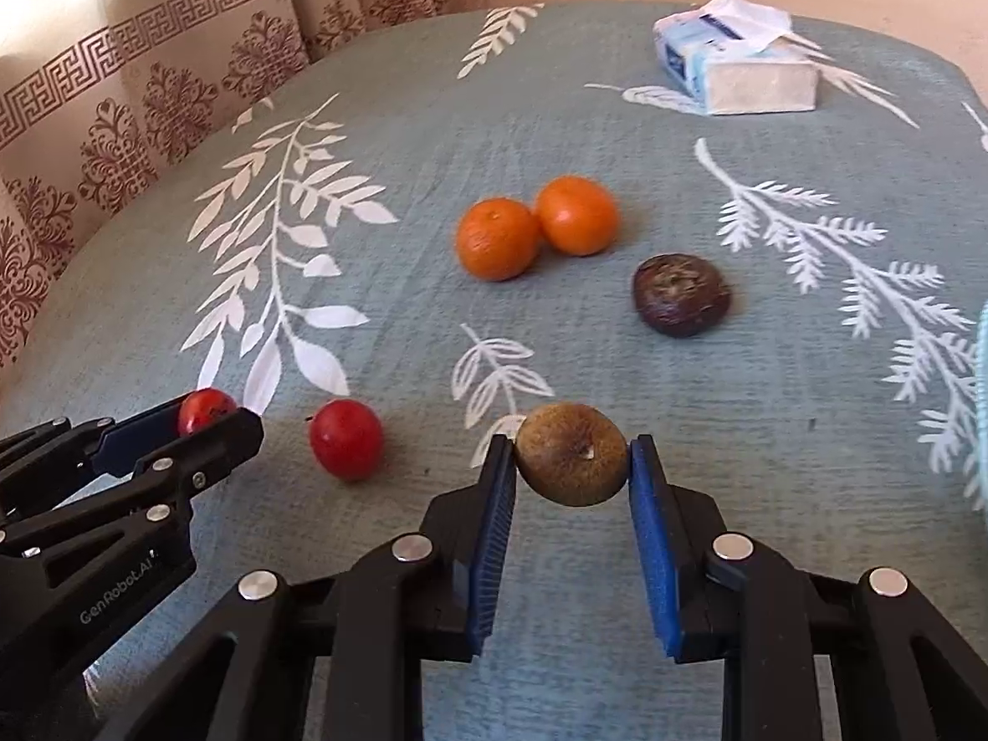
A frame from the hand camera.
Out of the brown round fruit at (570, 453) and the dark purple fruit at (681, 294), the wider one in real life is the dark purple fruit.
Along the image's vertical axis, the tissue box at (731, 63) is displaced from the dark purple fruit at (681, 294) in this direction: up.
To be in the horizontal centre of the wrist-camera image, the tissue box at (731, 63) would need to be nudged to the left.
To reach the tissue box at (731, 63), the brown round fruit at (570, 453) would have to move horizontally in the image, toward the right.
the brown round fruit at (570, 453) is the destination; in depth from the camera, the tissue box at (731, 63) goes closer
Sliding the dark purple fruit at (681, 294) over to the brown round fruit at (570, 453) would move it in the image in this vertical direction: down.
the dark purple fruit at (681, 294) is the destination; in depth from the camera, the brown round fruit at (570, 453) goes farther
